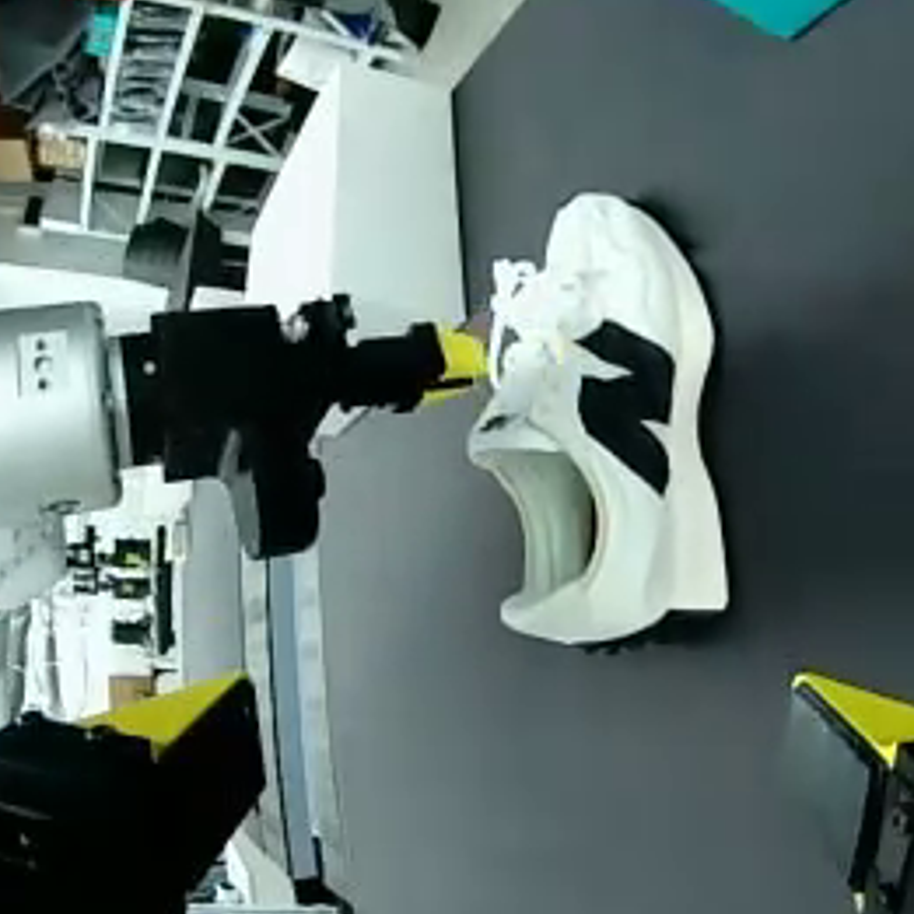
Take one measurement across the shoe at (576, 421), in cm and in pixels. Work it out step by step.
Actual span ≈ 13.2 cm
Edges: (472, 427), (700, 414)
Apparent span = √((700 - 472)² + (427 - 414)²) = 228 px
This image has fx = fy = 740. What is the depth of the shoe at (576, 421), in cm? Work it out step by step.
Distance from the camera = focal length × actual span / apparent span = 740 × 13.2 / 228 = 42.8 cm
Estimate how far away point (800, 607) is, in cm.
35.8
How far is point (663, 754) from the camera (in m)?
0.426
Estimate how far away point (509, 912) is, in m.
0.543
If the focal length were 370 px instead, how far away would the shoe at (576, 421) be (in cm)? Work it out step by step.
Distance from the camera = focal length × actual span / apparent span = 370 × 13.2 / 228 = 21.4 cm
